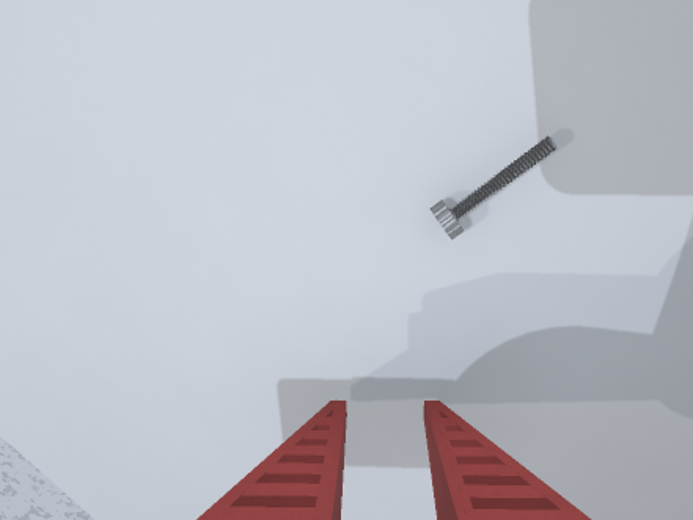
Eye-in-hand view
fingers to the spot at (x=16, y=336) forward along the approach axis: 0.4 in
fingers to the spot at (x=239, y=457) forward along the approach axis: 0.3 in
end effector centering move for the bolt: 1.0 in to the right, 2.6 in up
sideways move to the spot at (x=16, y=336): 4.5 in to the left
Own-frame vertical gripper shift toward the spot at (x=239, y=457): Down
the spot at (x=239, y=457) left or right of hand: Left
